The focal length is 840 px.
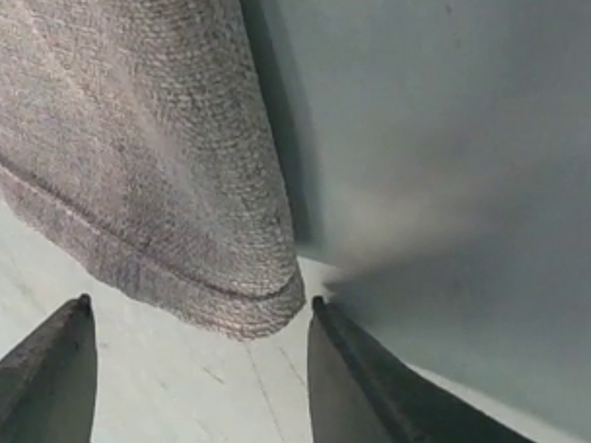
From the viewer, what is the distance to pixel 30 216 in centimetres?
17.6

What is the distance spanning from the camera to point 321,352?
4.98 inches

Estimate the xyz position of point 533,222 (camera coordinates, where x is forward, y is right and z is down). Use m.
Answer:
(0.102, 0.028, 0.000)

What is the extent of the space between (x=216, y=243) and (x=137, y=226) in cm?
2.3

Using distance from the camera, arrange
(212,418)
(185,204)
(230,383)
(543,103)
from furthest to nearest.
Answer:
1. (212,418)
2. (230,383)
3. (185,204)
4. (543,103)

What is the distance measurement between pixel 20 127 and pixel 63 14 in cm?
4.6

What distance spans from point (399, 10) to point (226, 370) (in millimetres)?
125

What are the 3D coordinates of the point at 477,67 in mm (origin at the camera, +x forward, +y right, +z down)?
(92, 19, -17)

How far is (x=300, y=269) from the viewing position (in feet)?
0.475

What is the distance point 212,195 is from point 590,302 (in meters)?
0.052

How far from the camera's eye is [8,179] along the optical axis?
0.175 meters

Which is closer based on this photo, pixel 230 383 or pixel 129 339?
pixel 230 383

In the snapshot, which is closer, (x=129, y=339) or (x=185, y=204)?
(x=185, y=204)

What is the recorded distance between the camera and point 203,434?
0.244 metres

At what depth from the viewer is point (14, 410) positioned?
0.090 m

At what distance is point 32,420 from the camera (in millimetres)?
91

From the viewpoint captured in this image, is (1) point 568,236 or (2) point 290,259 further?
(2) point 290,259

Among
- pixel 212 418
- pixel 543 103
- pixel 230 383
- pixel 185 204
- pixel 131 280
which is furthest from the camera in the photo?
pixel 212 418

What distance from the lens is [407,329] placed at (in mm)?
136

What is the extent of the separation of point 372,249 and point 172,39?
0.044 meters

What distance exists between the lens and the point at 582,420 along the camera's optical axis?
0.122m

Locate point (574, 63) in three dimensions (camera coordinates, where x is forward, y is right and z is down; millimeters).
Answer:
(85, 27, -15)
